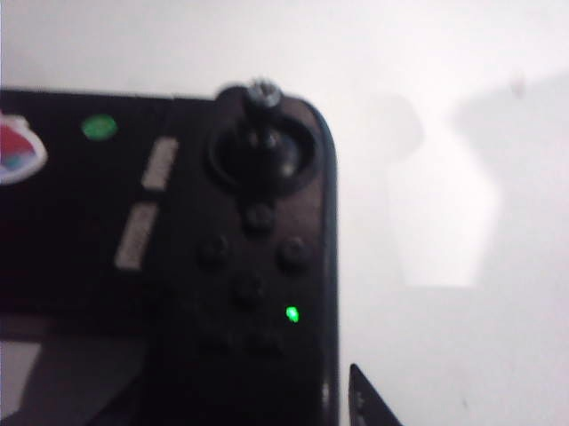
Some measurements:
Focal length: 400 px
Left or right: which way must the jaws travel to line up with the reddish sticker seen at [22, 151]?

Left

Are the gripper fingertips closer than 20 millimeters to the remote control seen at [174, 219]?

Nope

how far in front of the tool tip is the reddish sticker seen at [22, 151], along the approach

5.1 centimeters

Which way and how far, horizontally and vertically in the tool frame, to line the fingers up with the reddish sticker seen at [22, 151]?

Left by 7.3 centimeters, then up by 3.3 centimeters

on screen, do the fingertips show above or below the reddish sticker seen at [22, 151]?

Below

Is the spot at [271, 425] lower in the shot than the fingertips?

Yep

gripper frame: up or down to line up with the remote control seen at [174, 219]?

Up

